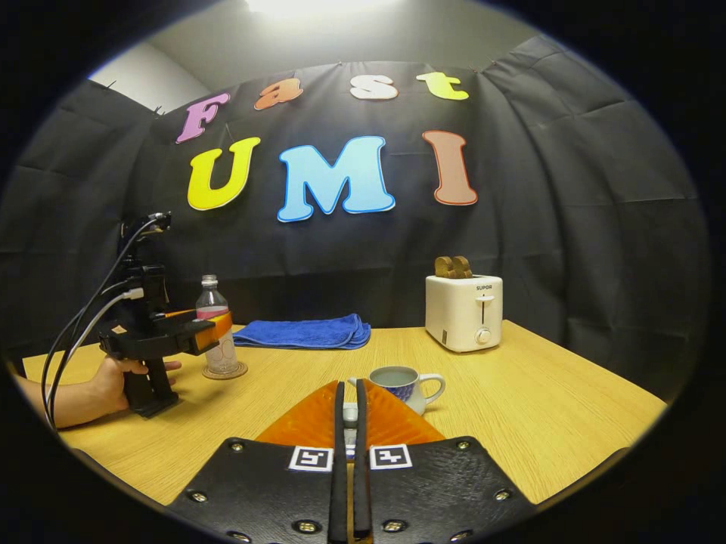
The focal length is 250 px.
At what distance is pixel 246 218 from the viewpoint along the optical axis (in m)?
0.679

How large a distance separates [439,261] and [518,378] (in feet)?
1.171

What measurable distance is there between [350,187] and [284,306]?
450mm

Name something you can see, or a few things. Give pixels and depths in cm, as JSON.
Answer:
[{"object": "teapot lid", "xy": [350, 413], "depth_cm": 9.6}, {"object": "small white teapot", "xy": [403, 385], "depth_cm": 23.4}, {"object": "long light wooden table", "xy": [528, 392], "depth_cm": 24.3}, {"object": "folded blue cloth", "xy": [305, 332], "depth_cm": 57.4}, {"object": "white toaster", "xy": [464, 311], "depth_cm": 42.7}]

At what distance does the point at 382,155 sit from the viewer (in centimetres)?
68.4

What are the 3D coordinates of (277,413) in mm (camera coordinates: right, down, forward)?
(-107, 209, 251)

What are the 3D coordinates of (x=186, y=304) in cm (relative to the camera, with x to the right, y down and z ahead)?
(-60.8, 12.6, 67.0)

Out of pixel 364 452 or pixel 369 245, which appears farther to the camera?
pixel 369 245

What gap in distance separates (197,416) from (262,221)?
622 mm

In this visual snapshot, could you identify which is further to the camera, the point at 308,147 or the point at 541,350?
the point at 308,147

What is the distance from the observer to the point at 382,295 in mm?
678

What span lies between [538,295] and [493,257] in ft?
0.670

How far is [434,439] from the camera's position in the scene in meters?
0.073

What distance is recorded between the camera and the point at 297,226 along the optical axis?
0.678 m

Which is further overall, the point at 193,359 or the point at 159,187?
the point at 159,187

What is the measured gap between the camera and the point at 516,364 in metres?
0.342

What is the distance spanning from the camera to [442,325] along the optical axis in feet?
1.577

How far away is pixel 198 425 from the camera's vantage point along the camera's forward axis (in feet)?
0.610
